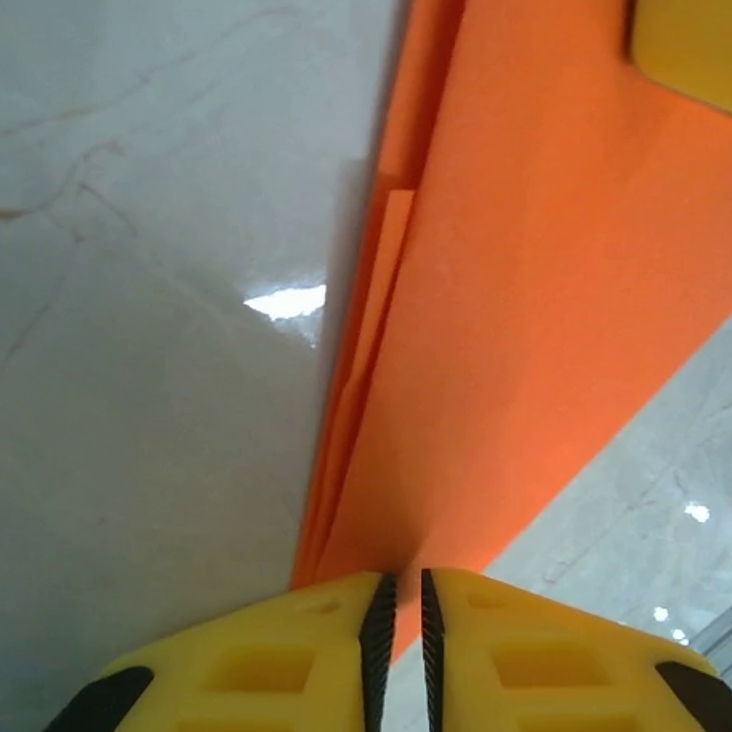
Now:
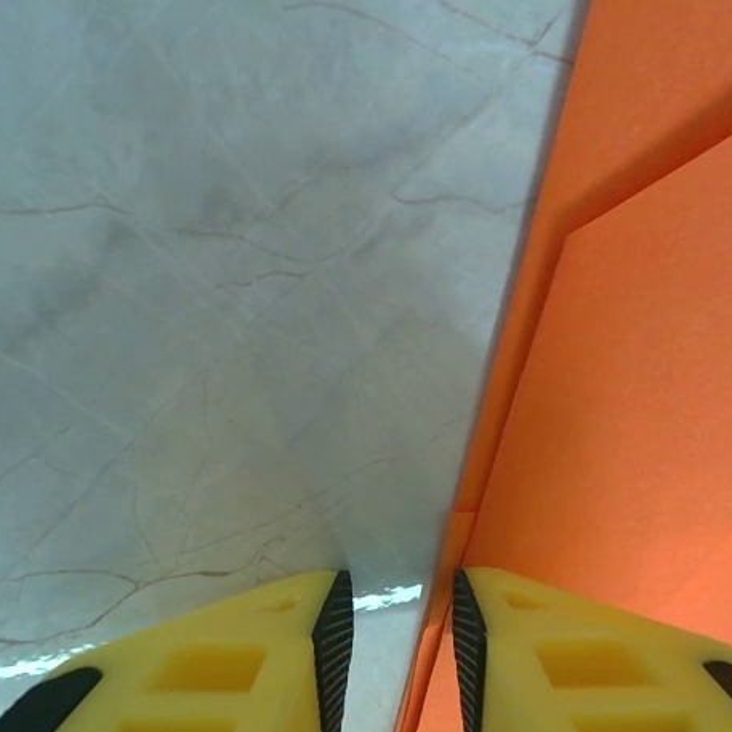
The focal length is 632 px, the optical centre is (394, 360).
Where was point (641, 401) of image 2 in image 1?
out of view
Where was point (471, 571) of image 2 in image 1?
on the gripper
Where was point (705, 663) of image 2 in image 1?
on the gripper
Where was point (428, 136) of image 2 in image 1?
out of view
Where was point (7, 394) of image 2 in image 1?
out of view
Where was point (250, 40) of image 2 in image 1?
out of view
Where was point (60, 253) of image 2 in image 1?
out of view
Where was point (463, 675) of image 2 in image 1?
on the gripper
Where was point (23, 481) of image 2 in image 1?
out of view
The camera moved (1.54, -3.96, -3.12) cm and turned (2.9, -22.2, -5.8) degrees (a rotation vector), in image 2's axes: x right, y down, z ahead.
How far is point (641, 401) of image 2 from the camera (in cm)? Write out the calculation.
In image 1: out of view, so can't triangulate
Depth ≈ 8.9 cm
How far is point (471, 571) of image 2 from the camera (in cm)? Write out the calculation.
In image 1: it moves with the camera, so can't triangulate
Depth ≈ 8.5 cm
